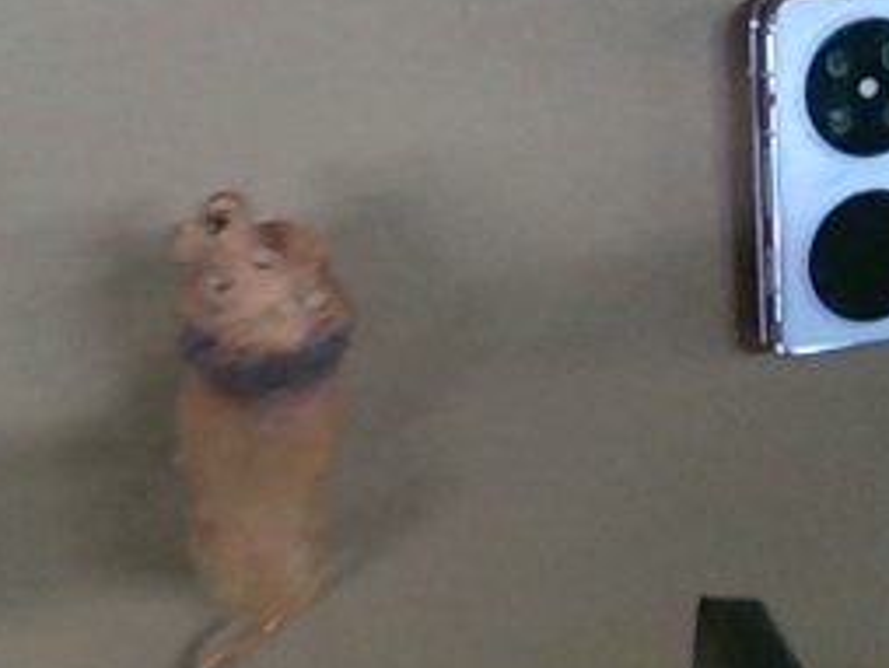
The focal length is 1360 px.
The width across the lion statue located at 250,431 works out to 3.2 cm.
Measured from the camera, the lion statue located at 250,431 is 26.0 cm away.
